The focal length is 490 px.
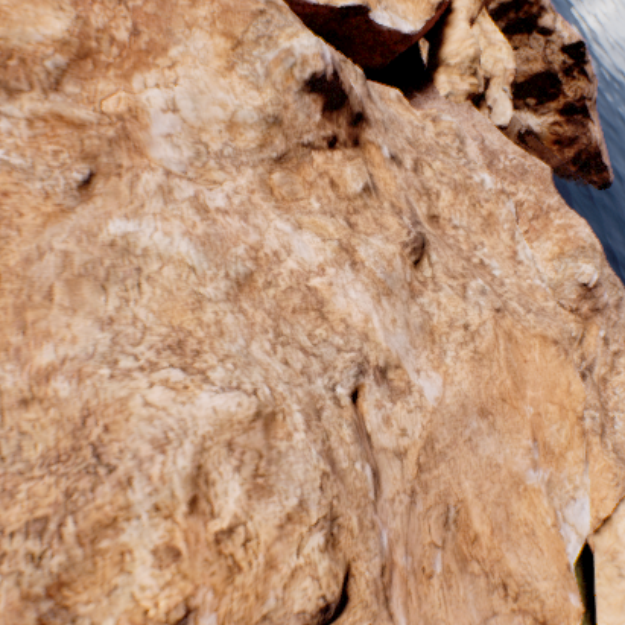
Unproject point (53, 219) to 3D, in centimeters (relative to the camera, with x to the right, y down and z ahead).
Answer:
(-729, -272, 1505)

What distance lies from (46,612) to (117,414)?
3877 millimetres

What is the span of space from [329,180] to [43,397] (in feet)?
44.8

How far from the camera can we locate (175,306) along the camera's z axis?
15.0 metres

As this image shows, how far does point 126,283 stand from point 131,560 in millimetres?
7385

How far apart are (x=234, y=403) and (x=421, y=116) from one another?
24.9m

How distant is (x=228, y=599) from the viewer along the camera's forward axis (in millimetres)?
11781

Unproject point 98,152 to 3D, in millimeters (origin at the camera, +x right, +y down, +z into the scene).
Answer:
(-6680, -5136, 16370)

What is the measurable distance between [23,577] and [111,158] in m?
11.8

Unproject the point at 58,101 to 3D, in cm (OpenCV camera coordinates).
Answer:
(-780, -668, 1621)

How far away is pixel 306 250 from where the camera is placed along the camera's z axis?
18563mm

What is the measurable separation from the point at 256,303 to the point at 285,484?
19.3 ft

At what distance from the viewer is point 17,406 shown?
12.3 m

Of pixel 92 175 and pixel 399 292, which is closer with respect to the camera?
pixel 92 175

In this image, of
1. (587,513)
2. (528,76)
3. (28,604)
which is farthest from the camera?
(528,76)

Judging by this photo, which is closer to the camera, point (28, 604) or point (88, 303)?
point (28, 604)

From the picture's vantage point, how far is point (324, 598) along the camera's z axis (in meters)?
12.9

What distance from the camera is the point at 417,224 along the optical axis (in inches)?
912

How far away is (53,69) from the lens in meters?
16.3

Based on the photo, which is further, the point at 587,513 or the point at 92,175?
the point at 587,513

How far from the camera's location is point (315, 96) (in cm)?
2063

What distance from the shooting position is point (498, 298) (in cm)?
2233

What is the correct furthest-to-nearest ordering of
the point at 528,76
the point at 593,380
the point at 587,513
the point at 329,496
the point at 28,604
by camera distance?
the point at 528,76 → the point at 593,380 → the point at 587,513 → the point at 329,496 → the point at 28,604
